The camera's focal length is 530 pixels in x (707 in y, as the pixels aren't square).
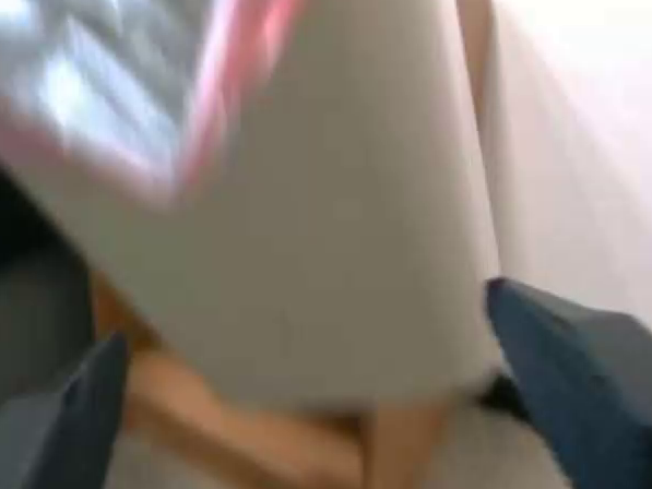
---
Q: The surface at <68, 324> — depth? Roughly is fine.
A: I'd estimate 674 millimeters.
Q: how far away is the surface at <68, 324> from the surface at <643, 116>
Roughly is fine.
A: It's about 724 millimeters.
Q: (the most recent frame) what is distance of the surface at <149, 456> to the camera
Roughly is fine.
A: I'd estimate 684 millimeters.
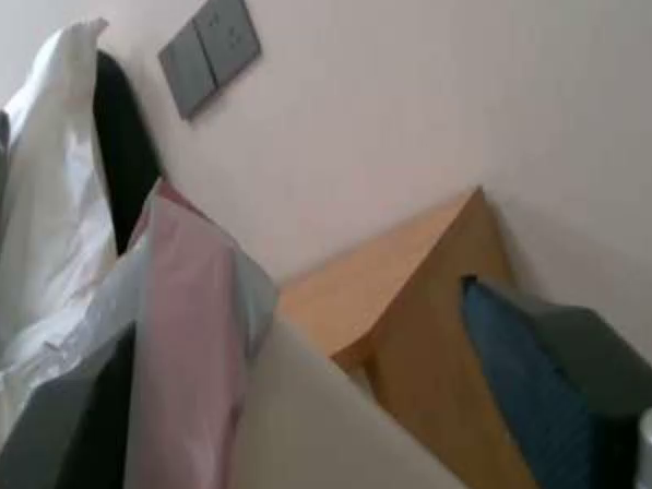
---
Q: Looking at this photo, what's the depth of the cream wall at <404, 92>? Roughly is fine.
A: 654 millimeters.
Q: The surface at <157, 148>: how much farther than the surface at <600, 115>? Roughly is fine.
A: Close to 312 millimeters.
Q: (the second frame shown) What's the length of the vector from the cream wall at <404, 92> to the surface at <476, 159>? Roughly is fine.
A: roughly 104 millimeters
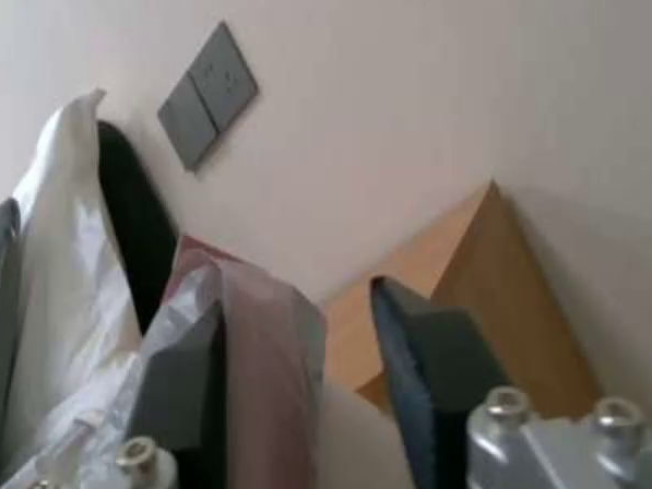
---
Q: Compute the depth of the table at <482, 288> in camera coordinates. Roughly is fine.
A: Depth: 494 millimeters.
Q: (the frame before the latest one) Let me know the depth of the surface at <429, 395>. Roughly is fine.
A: Its depth is about 417 millimeters.
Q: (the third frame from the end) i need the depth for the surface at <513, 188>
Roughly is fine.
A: About 720 millimeters from the camera.
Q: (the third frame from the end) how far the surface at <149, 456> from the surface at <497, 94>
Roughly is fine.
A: It comes to 575 millimeters.
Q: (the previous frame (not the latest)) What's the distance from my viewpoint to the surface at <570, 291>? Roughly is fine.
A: 622 millimeters or so.
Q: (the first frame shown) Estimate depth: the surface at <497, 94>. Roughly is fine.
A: The depth is 701 millimeters.
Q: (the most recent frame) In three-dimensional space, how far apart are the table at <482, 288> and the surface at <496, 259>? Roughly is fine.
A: 64 millimeters
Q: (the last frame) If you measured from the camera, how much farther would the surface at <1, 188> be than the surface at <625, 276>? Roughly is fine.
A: That's about 484 millimeters.
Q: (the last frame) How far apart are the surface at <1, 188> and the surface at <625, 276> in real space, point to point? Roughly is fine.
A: Around 1134 millimeters.
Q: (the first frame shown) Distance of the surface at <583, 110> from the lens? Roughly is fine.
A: Close to 658 millimeters.
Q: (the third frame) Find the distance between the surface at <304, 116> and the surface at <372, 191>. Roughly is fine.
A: Close to 121 millimeters.
